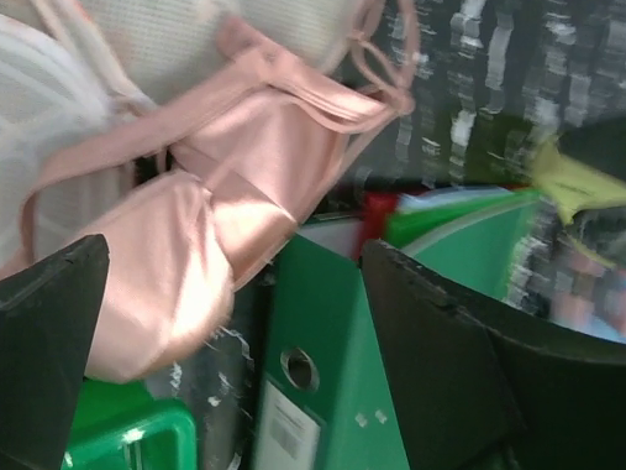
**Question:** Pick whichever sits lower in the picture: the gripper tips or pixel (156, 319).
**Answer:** pixel (156, 319)

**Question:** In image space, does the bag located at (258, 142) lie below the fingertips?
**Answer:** no

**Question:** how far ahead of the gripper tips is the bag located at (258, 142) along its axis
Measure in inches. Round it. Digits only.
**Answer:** 4

